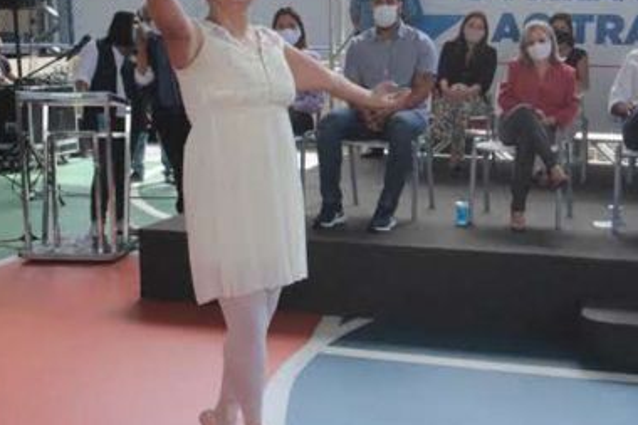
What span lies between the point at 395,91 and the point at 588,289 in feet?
5.10

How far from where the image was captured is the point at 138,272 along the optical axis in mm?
5523

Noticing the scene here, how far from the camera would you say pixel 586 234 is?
4677mm

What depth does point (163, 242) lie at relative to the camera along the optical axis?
192 inches

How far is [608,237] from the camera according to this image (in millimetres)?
4583

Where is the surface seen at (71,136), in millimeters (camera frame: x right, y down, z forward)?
(-1393, -426, 5621)

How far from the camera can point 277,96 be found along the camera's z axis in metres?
2.59

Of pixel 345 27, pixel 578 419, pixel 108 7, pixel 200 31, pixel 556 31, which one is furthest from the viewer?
pixel 108 7

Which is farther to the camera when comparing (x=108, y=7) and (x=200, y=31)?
(x=108, y=7)

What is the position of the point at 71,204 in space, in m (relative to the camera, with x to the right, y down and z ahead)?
(-1.94, -0.06, 7.80)

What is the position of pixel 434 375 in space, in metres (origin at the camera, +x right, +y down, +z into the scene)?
(0.47, 0.66, 3.87)

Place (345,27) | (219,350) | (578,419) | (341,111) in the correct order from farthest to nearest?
(345,27), (341,111), (219,350), (578,419)

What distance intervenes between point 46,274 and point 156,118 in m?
1.16

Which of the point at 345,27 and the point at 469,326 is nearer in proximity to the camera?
the point at 469,326

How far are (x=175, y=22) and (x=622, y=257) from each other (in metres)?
2.50

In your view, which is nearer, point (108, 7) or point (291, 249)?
point (291, 249)

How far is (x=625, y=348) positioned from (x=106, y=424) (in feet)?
6.75

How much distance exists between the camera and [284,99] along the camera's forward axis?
8.60 feet

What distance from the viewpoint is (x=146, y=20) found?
20.1ft

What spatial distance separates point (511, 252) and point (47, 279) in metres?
2.62

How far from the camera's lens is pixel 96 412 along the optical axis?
141 inches

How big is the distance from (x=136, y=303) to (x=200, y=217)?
251 centimetres

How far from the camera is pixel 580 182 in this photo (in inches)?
256
